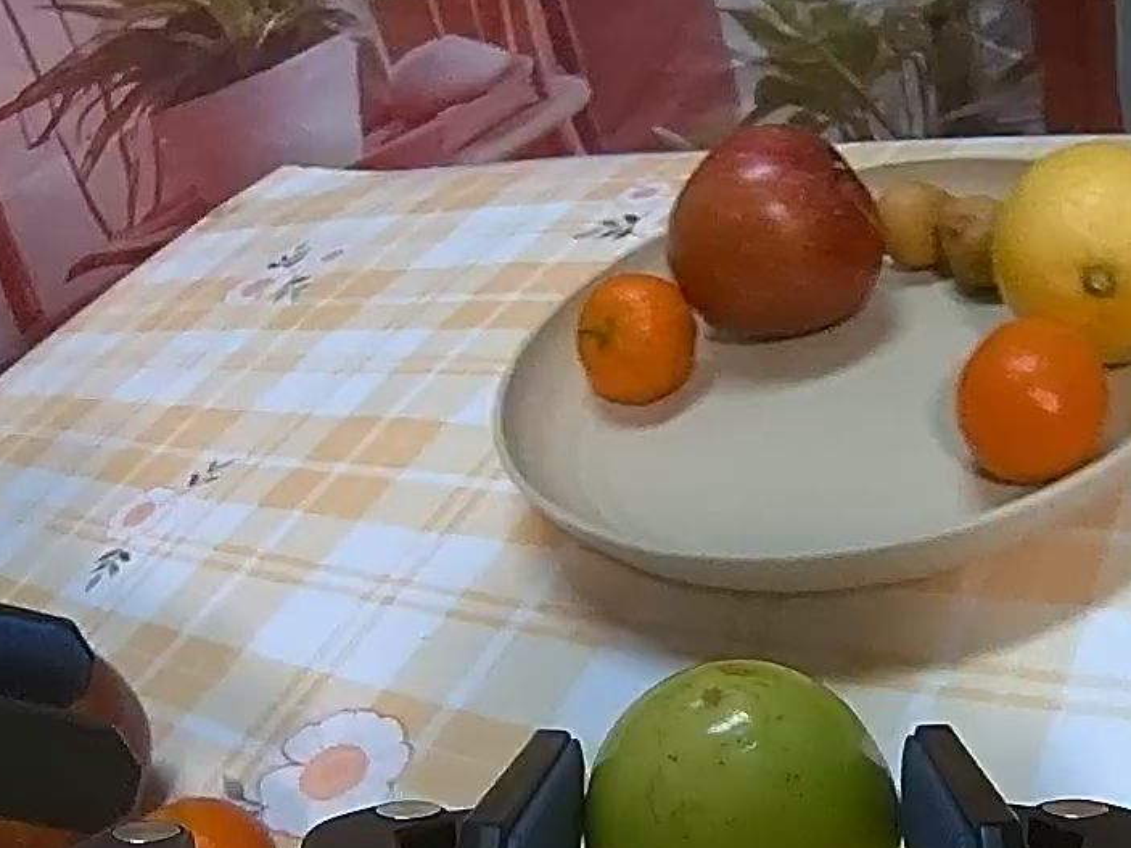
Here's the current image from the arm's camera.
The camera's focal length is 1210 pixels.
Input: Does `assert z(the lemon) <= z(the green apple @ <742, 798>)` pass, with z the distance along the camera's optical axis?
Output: no
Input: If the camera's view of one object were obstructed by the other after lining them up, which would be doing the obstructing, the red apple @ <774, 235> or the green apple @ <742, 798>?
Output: the green apple
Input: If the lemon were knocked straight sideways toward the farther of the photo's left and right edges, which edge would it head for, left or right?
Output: left
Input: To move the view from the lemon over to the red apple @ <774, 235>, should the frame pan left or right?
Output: left
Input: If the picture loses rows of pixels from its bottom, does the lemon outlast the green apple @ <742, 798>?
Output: yes
